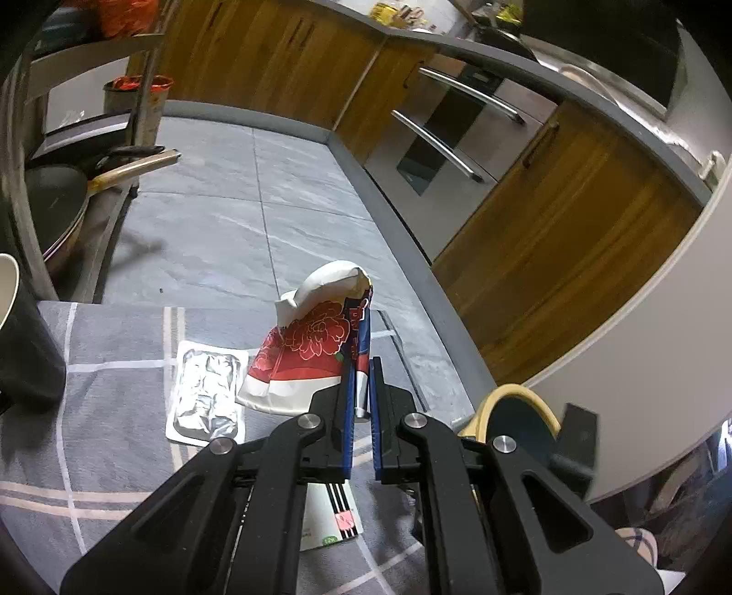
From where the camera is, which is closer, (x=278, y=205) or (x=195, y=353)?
(x=195, y=353)

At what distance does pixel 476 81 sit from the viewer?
2.010 ft

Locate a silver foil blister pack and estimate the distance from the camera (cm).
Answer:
(206, 394), 20.2 cm

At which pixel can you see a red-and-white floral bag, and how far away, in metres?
(311, 348), 0.129 metres

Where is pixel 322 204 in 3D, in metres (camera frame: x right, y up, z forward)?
(-0.143, 0.345, 0.966)

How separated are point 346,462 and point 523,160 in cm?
72.8

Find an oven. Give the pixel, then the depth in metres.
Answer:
(458, 128), 0.700 metres

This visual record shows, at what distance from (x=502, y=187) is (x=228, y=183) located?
81.9 centimetres

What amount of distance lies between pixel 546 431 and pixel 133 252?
900 millimetres

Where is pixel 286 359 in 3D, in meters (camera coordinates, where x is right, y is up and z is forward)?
(-0.037, -0.028, 0.131)

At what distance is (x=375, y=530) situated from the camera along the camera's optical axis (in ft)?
0.628

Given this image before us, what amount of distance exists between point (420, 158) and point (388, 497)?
3.012 feet

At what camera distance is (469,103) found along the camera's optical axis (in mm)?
651

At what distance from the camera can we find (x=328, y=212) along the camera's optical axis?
95.0cm

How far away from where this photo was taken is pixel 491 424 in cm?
41.0

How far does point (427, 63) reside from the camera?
76.9 centimetres

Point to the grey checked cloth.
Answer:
[115, 389]

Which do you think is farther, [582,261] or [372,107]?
[372,107]

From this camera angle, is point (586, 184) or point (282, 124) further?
point (282, 124)

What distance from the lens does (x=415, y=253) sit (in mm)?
873

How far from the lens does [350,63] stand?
3.423ft
